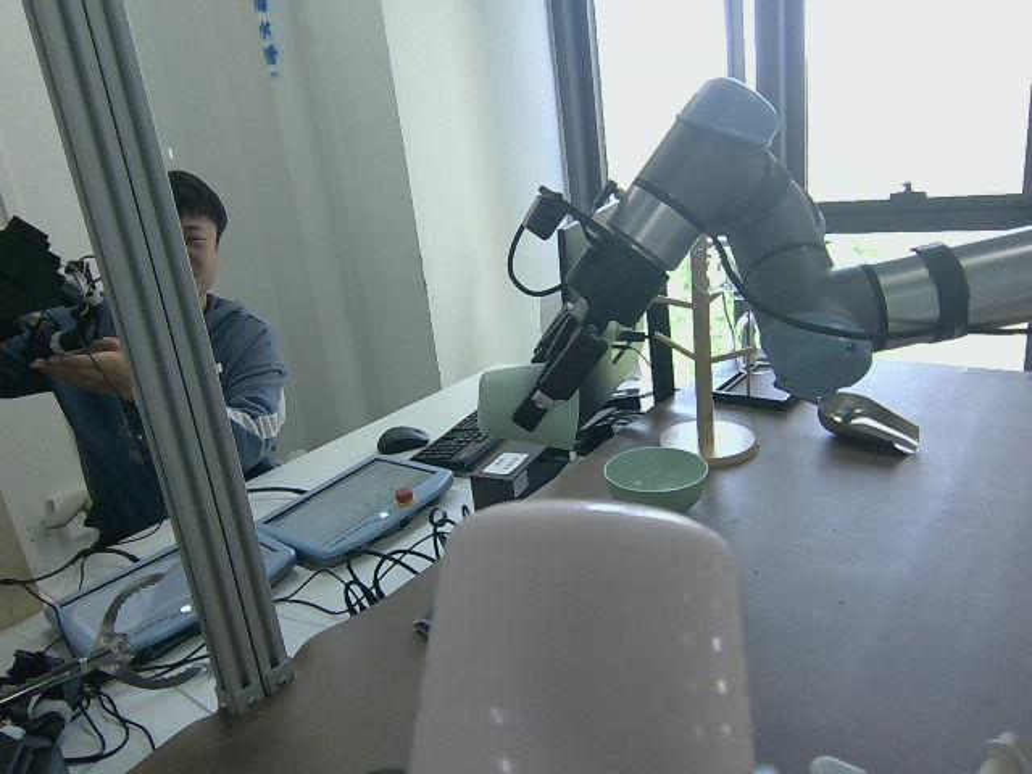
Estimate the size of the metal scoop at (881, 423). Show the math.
Real size ≈ 15.0 cm
Edge pixels: (817, 406), (918, 434)
Size in the image = √((918 − 817)² + (434 − 406)²) = 105 px
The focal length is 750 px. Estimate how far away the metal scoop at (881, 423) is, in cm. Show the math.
Distance from the camera = focal length × real size / size in the image = 750 × 15.0 / 105 = 107.1 cm
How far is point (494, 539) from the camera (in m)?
0.143
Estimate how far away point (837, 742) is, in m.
0.591
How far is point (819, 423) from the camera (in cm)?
118.5
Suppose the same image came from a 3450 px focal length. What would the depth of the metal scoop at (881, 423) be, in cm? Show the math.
Distance from the camera = focal length × real size / size in the image = 3450 × 15.0 / 105 = 492.9 cm
